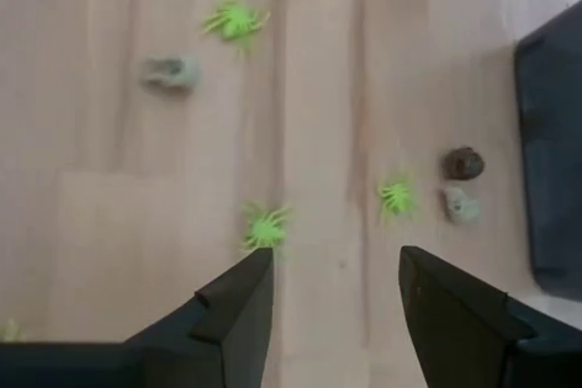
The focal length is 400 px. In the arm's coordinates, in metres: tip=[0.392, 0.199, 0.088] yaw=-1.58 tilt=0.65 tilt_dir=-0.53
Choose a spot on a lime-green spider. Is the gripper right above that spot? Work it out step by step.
Lime-green spider: pixel (265, 235)
Going straight down, the gripper lands at: (258, 264)
Offset right in the image ≈ 0.003 m
Offset up in the image ≈ 0.013 m
Image right, in the arm's axes = (cos(yaw), sin(yaw)) = (cos(-1.58), sin(-1.58)) = (-0.009, -1.000)
Image up, in the arm's axes = (-sin(yaw), cos(yaw)) = (1.000, -0.009)
Move = offset right * image right + offset up * image up = 0.003 * (-0.009, -1.000) + 0.013 * (1.000, -0.009) = (0.013, -0.003) m
New position = tip + move = (0.392, 0.199) + (0.013, -0.003) = (0.405, 0.196) m
Distance to move = sqrt(0.013^2 + (-0.003)^2) = 0.013 m
Lined up (within 0.02 m)? 0.013 < 0.02, so yes
